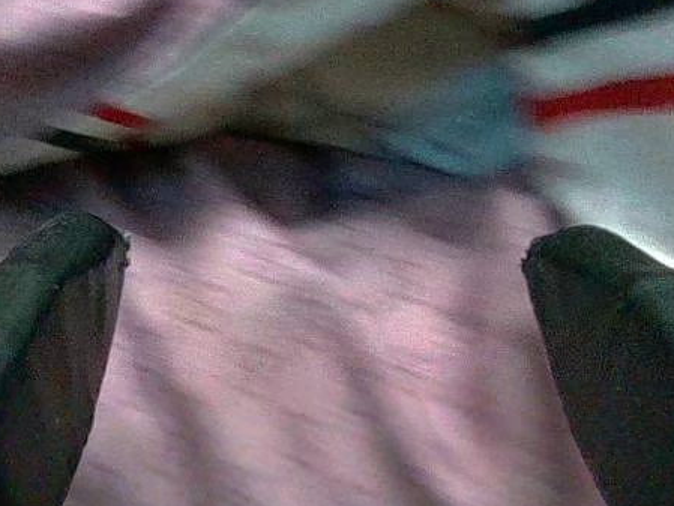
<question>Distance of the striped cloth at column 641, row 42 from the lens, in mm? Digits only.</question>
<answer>110</answer>
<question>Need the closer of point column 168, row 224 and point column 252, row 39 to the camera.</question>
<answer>point column 252, row 39</answer>
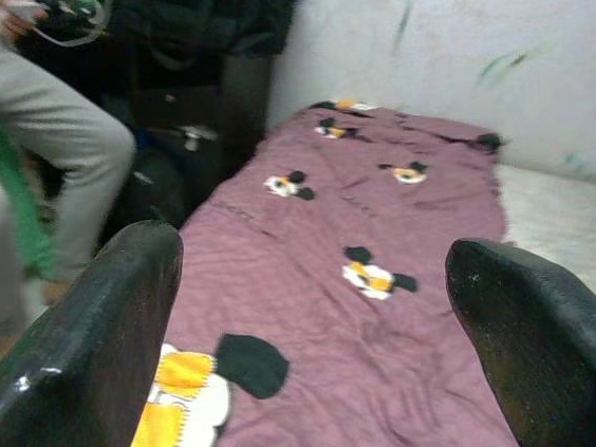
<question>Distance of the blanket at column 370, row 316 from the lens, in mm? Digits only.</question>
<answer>653</answer>
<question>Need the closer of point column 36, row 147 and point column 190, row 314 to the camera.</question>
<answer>point column 190, row 314</answer>
